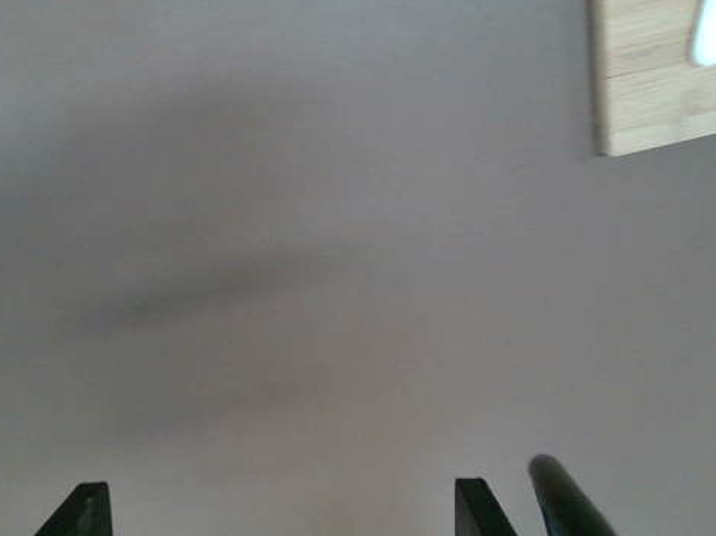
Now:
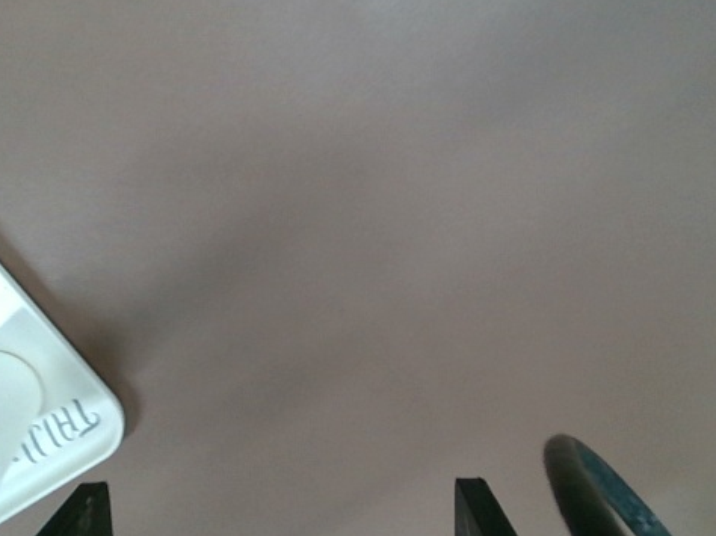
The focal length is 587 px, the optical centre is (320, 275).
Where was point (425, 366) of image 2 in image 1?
[112, 333]
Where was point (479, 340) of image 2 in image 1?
[162, 329]
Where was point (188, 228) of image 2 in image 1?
out of view
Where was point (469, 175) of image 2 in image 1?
[186, 199]
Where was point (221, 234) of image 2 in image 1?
out of view
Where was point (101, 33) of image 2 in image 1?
out of view
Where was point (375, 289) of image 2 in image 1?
[87, 258]
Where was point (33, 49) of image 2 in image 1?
out of view
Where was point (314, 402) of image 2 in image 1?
[13, 329]
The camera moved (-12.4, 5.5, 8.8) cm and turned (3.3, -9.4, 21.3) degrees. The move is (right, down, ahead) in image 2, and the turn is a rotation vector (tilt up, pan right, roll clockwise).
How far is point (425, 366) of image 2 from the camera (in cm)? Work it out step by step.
Match in image 1: (112, 333)
Lens distortion: small
With the camera's turn undone = (112, 333) rotated by (-3.3, 9.4, -21.3) degrees = (251, 416)
Shift in x = 251 - 425 = -174 px
Pixels from centre = 251 - 320 = -69 px
Depth = (focal length × move right - pixels from centre × move ahead) / shift = (587 × (-12.4) - (-69) × 8.8) / (-174) = (-7278.8 - (-607.2)) / (-174) = -6671.6 / (-174) = 38.3 cm
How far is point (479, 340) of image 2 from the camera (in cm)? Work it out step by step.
Match in image 1: (162, 329)
Lens distortion: small
With the camera's turn undone = (162, 329) rotated by (-3.3, 9.4, -21.3) degrees = (294, 396)
Shift in x = 294 - 479 = -185 px
Pixels from centre = 294 - 320 = -26 px
Depth = (focal length × move right - pixels from centre × move ahead) / shift = (587 × (-12.4) - (-26) × 8.8) / (-185) = (-7278.8 - (-228.8)) / (-185) = -7050 / (-185) = 38.1 cm
